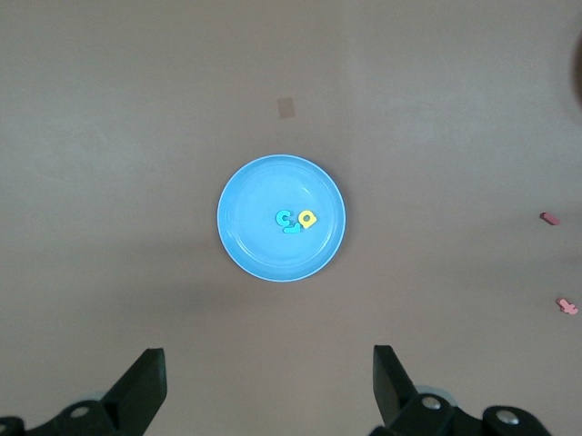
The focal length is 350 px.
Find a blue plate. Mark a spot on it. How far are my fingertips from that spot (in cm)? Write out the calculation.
Where the fingertips would meet: at (271, 355), depth: about 16.4 cm
Blue plate: at (282, 209), depth: about 55.6 cm
Ahead = object depth - fingertip depth = 55.6 - 16.4 = 39.2 cm
Right of the fingertips: about -0.8 cm
Down from the fingertips: about -8.2 cm
Total distance = sqrt(ahead^2 + right^2 + down^2) = sqrt(39.2^2 + (-0.8)^2 + (-8.2)^2) = 40.1 cm
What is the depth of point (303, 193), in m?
0.551
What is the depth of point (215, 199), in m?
0.562
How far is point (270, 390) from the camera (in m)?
0.604
